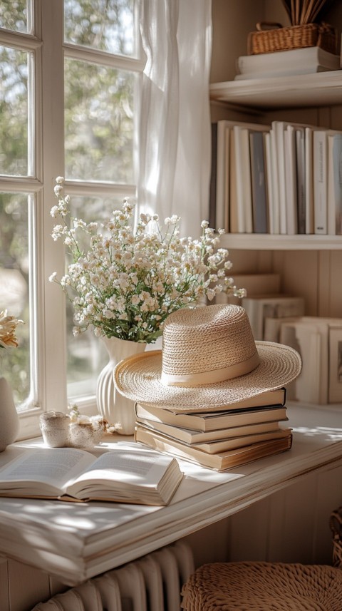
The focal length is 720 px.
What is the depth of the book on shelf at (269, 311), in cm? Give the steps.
Opposite edges: (241, 306), (304, 306)
Real size ≈ 20.1 cm
Apparent size = 304 - 241 = 63 px
Depth = focal length * real size / apparent size = 720 * 20.1 / 63 = 229.7 cm
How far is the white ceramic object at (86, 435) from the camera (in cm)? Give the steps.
Opposite edges: (69, 435), (103, 435)
Real size ≈ 8.2 cm
Apparent size = 103 - 69 = 34 px
Depth = focal length * real size / apparent size = 720 * 8.2 / 34 = 173.6 cm
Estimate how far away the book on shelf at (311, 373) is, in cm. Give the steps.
Opposite edges: (305, 318), (304, 403)
Real size ≈ 26.0 cm
Apparent size = sqrt((305 - 304)^2 + (403 - 318)^2) = 85 px
Depth = focal length * real size / apparent size = 720 * 26.0 / 85 = 220.2 cm
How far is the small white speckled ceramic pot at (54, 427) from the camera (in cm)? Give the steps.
Opposite edges: (54, 411), (54, 447)
Real size ≈ 8.5 cm
Apparent size = 447 - 411 = 36 px
Depth = focal length * real size / apparent size = 720 * 8.5 / 36 = 170.0 cm
